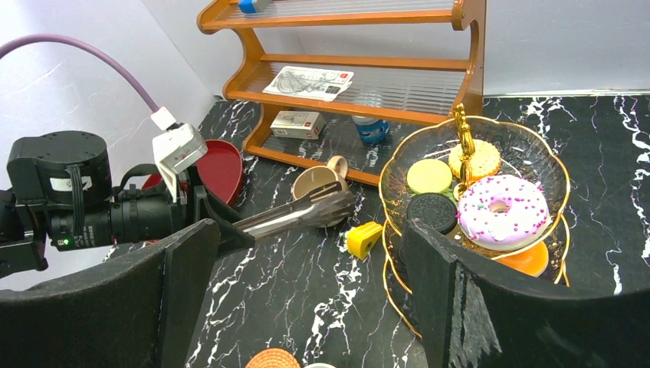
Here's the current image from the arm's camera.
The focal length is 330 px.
How much more must the gripper move forward for its fingers to be level with the pink donut @ x=504, y=220?
Answer:
6.1 centimetres more.
Relative to my fingertips, how far to the side is the orange waffle cookie @ x=486, y=157?
Answer:
It's 16.6 centimetres right.
Along the approach direction, how far is the orange waffle cookie @ x=486, y=157 past the fingertips?
Answer:
Estimated 14.5 centimetres.
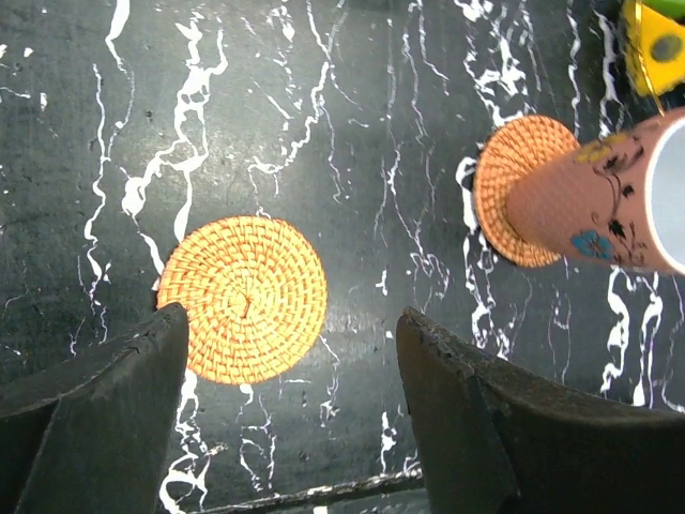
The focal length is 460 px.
How much more must the gripper move forward for its fingers to be level with the bare woven coaster @ x=244, y=273?
Answer:
8.3 centimetres more.
Relative to my fingertips, how far to the side is the bare woven coaster @ x=244, y=273?
Answer:
It's 2.8 centimetres left.
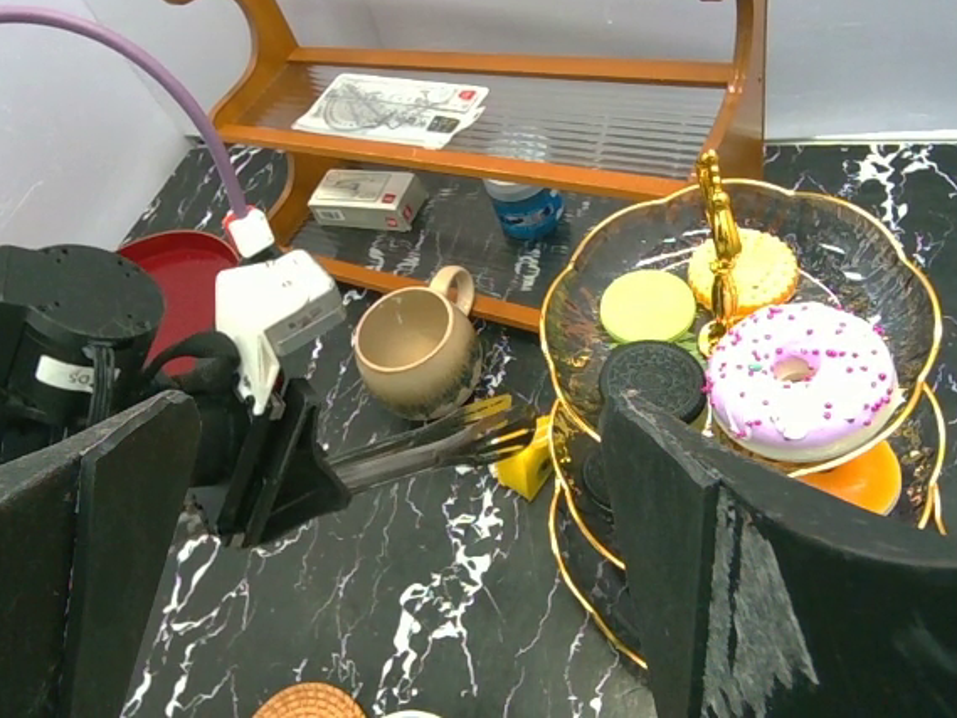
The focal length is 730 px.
How much more must the gripper move forward for its fingers to be level with the orange waffle cookie @ x=764, y=271?
Answer:
14.7 centimetres more.
Relative to my fingertips, how far to the side is the pink donut @ x=804, y=397?
Answer:
It's 14.6 centimetres right.
